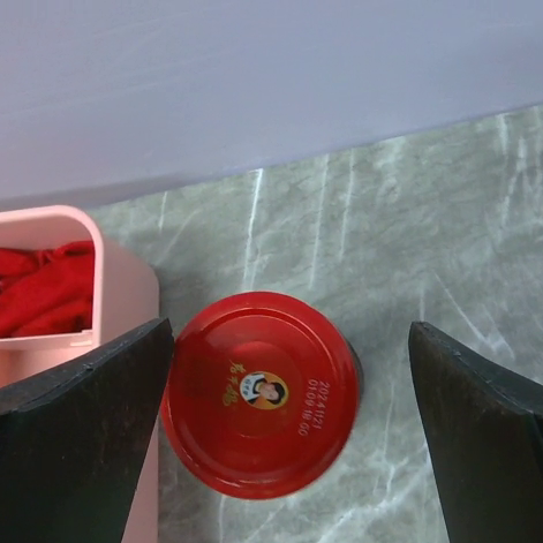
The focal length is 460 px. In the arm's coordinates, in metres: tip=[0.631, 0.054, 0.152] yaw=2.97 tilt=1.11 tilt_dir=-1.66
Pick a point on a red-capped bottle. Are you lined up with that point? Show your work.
Red-capped bottle: at (262, 393)
Where the gripper would land, going straight down: (287, 331)
Error right in the picture ≈ -0.007 m
Error up in the picture ≈ -0.019 m
Picture right, in the arm's axes = (cos(yaw), sin(yaw)) = (cos(2.97), sin(2.97)) = (-0.985, 0.171)
Picture up, in the arm's axes = (-sin(yaw), cos(yaw)) = (-0.171, -0.985)
Move = error right × picture right + error up × picture up = -0.007 × (-0.985, 0.171) + (-0.019) × (-0.171, -0.985) = (0.010, 0.018) m
Goal = tip + move = (0.631, 0.054) + (0.010, 0.018) = (0.641, 0.072) m
Length of the move = √(0.010² + 0.018²) = 0.021 m
Lined up (within 0.02 m)? 0.021 ≥ 0.02, so no
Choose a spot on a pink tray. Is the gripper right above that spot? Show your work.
Pink tray: at (100, 247)
Where the gripper would land, going straight down: (287, 331)
Error right in the picture ≈ -0.103 m
Error up in the picture ≈ 0.047 m
Picture right, in the arm's axes = (cos(yaw), sin(yaw)) = (cos(2.97), sin(2.97)) = (-0.985, 0.171)
Picture up, in the arm's axes = (-sin(yaw), cos(yaw)) = (-0.171, -0.985)
Move = error right × picture right + error up × picture up = -0.103 × (-0.985, 0.171) + 0.047 × (-0.171, -0.985) = (0.093, -0.064) m
Goal = tip + move = (0.631, 0.054) + (0.093, -0.064) = (0.724, -0.010) m
Length of the move = √(0.093² + (-0.064)²) = 0.113 m
Lined up (within 0.02 m)? 0.113 ≥ 0.02, so no
